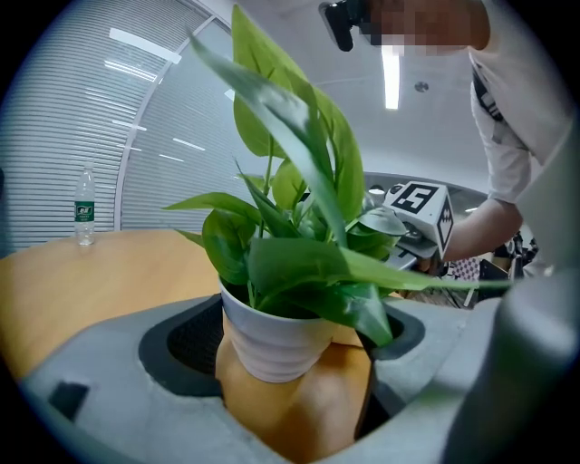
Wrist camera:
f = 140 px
Give me the range from the camera to pixel (x=184, y=250). In centimetres, please. Leave out the unit. 33.8
hey which is further back, pixel (x=232, y=175) or pixel (x=198, y=153) pixel (x=232, y=175)
How far does the camera sit from pixel (x=232, y=163)? In centimetres, please. Leave out the unit. 92.9
What is the depth value of pixel (x=189, y=160)? In centimetres, please. Leave out the unit. 66.0
Please identify which of pixel (x=170, y=169) and pixel (x=193, y=172) is nearest the camera. pixel (x=170, y=169)
What's the spatial distance between pixel (x=232, y=175) and pixel (x=193, y=172)? In centimetres, please. Leave out the unit. 30.3
